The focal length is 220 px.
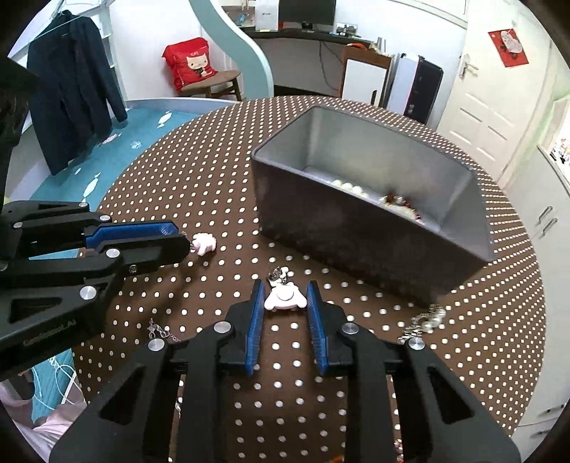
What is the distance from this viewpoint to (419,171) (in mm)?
152

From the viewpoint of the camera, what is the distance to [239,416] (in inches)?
3.65

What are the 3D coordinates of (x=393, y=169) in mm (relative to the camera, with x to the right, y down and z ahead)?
(92, -54, 165)

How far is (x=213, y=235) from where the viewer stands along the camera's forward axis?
166 millimetres

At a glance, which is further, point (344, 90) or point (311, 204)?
point (344, 90)

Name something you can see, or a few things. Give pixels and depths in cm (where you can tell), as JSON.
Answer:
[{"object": "silver bracelet", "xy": [425, 322]}, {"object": "silver chain", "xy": [160, 333]}, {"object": "metal clasp", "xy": [275, 275], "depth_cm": 13.4}, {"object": "pink-white charm clip", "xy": [203, 243], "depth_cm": 14.4}, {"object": "grey metal box", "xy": [356, 228], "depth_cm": 11.0}]

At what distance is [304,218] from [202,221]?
3.60 inches

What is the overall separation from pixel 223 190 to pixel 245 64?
65.7 cm

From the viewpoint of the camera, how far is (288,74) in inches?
72.36

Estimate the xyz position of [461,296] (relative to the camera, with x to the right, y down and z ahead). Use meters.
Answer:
(0.148, 0.053, 0.135)

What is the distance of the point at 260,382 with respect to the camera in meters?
0.11

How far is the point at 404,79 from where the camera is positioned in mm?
1059

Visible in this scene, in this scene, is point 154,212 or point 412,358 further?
point 154,212

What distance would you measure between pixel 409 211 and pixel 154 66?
5.944ft

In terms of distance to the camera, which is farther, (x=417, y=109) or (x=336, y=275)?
(x=417, y=109)

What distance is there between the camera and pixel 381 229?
0.333 ft

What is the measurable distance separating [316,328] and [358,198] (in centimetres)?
6.0

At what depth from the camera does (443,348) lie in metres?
0.11
